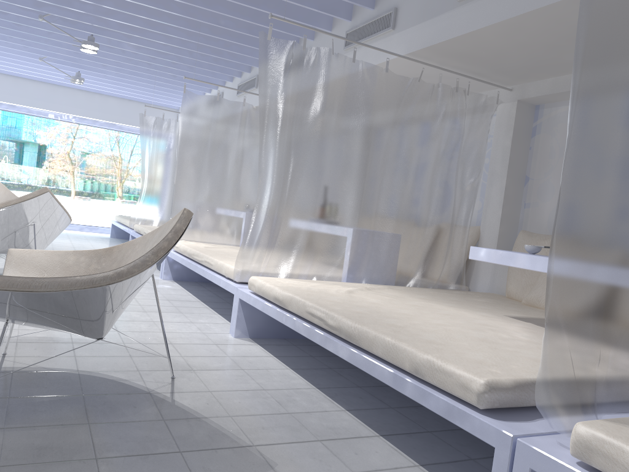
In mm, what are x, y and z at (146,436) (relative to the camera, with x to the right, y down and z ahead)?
(-556, 664, 1803)

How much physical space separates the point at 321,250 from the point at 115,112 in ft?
24.3

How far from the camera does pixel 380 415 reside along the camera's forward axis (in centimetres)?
229

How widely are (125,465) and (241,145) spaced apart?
169 inches

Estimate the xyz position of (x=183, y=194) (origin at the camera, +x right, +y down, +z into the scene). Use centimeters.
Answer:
(-130, -41, 538)

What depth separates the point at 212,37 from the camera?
19.0 feet

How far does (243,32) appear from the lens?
522cm

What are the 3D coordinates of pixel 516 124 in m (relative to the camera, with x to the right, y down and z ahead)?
(1.56, -0.86, 4.19)

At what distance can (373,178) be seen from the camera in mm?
3764

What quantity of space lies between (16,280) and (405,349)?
1.30 m

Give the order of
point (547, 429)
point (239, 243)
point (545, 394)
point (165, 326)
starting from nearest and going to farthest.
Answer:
point (545, 394) → point (547, 429) → point (165, 326) → point (239, 243)

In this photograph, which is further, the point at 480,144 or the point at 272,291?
the point at 480,144

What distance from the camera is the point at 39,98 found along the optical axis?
30.0 feet

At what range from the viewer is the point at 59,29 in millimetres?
5593

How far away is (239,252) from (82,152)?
9.02m

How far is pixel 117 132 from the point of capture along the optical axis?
449 inches

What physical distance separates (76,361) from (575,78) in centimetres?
228

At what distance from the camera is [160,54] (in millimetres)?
6569

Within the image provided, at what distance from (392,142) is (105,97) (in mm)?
7366

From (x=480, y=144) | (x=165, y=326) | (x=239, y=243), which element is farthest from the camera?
(x=239, y=243)

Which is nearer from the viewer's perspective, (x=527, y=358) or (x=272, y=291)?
(x=527, y=358)

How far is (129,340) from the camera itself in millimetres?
2948

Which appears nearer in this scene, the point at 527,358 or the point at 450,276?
the point at 527,358
